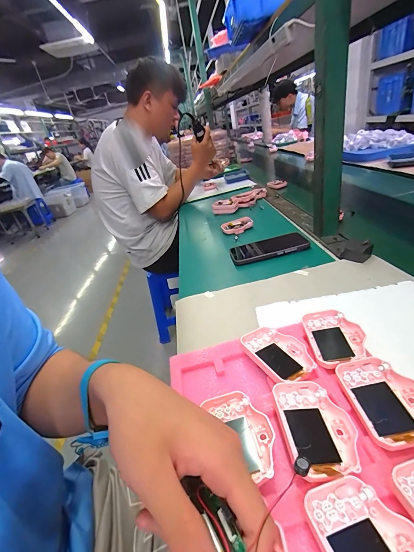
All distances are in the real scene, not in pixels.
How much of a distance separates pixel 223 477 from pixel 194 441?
0.026 metres

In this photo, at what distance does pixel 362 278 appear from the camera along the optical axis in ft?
1.456

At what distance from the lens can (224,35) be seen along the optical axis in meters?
1.268

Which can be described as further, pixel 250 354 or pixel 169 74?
pixel 169 74

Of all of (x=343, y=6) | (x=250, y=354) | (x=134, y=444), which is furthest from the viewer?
(x=343, y=6)

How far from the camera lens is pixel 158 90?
1.097 m

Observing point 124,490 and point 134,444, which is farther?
point 124,490

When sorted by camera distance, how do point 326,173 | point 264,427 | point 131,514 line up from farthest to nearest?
point 326,173 > point 131,514 > point 264,427

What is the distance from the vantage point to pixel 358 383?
27.5 centimetres

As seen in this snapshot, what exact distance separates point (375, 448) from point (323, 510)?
0.232ft

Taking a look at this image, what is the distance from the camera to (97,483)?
38.9 cm

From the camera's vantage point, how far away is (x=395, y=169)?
97.7 cm

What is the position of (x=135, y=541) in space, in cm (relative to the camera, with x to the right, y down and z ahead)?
(-9.1, 33.8, 34.7)

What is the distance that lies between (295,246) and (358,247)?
118 millimetres

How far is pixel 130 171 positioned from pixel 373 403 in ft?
3.369

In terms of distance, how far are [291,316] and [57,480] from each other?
36.5 cm

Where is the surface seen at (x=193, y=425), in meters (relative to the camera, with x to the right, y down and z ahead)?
(-0.010, 0.102, 0.187)

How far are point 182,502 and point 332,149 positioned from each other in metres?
0.579

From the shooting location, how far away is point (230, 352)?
0.352 m

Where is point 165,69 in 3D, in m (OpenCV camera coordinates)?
(-0.156, -0.783, 1.034)

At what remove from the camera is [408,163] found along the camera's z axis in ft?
3.140

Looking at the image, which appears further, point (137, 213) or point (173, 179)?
point (173, 179)

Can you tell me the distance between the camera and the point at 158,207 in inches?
44.62
